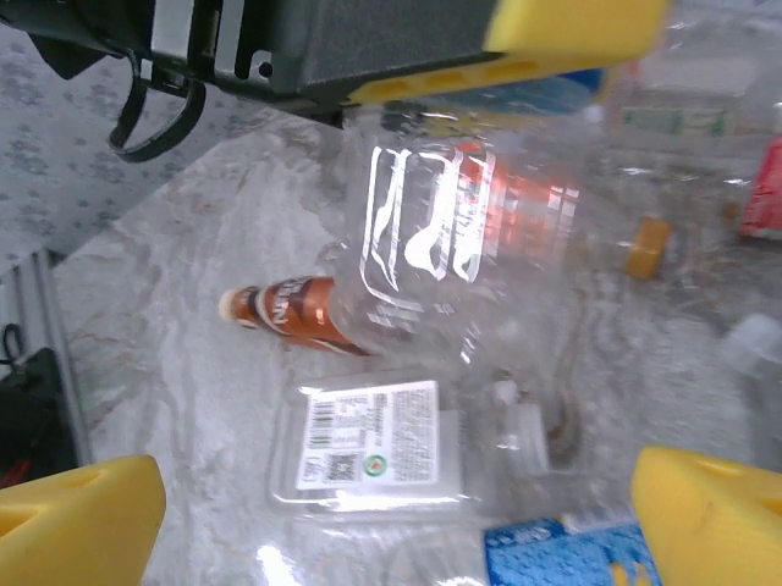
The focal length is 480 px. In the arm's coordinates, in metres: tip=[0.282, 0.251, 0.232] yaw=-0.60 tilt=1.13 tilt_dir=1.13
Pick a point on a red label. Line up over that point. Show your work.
Red label: pixel (761, 220)
Where the gripper would land: (509, 574)
Offset right in the image ≈ 0.180 m
Offset up in the image ≈ 0.179 m
Image right, in the arm's axes = (cos(yaw), sin(yaw)) = (cos(-0.60), sin(-0.60)) = (0.825, -0.565)
Image up, in the arm's axes = (-sin(yaw), cos(yaw)) = (0.565, 0.825)
Move = offset right × image right + offset up × image up = 0.180 × (0.825, -0.565) + 0.179 × (0.565, 0.825) = (0.250, 0.046) m
New position = tip + move = (0.282, 0.251) + (0.250, 0.046) = (0.532, 0.297) m
Distance to move = √(0.250² + 0.046²) = 0.254 m
Lined up to begin with (within 0.02 m)? 0.254 ≥ 0.02, so no
